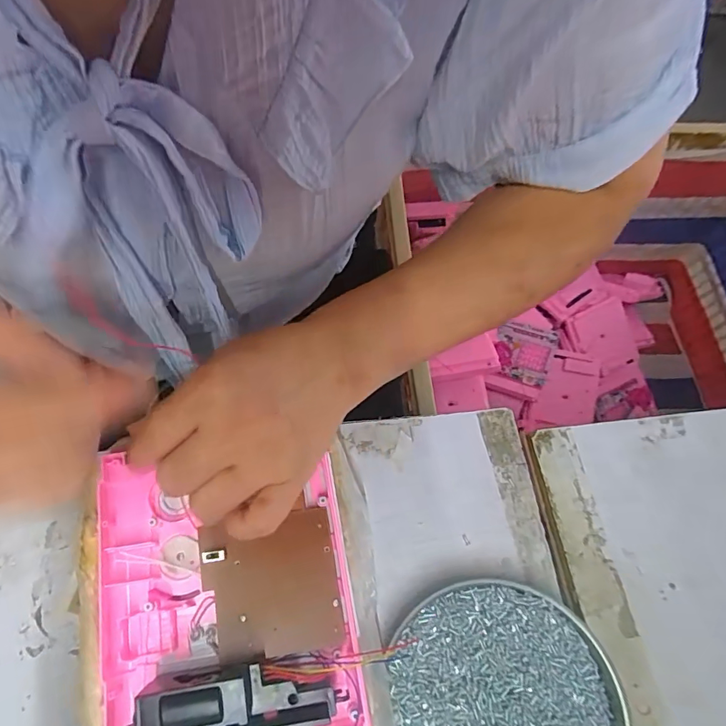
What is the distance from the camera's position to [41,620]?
246mm

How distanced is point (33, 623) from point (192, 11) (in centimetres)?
32.1

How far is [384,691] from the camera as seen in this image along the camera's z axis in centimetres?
23.3

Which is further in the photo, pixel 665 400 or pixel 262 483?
pixel 665 400

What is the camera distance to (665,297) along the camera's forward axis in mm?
1242

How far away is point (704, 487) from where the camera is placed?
0.328m

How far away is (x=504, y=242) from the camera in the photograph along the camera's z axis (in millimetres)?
294

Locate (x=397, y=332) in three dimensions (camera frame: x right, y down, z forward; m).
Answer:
(0.018, -0.016, 0.274)

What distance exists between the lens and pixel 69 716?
0.749 ft

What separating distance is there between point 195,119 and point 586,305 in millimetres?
1049

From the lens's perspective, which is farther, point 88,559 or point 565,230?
point 565,230

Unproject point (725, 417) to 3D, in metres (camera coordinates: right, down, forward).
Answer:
(0.249, 0.041, 0.352)

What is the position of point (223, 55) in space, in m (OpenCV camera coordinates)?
(-0.054, -0.114, 0.181)

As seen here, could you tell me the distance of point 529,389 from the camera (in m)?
0.868

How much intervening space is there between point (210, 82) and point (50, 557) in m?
0.278

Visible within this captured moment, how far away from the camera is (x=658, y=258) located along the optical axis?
4.179 ft

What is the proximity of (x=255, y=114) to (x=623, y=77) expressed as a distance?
0.177 metres

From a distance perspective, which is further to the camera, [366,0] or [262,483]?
[262,483]

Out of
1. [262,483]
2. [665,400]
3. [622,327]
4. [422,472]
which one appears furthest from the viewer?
[665,400]

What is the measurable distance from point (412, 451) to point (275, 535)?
0.116m

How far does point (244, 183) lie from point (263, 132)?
0.025m

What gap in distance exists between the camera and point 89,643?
21.4 centimetres

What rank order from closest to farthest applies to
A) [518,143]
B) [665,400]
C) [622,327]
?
1. [518,143]
2. [622,327]
3. [665,400]
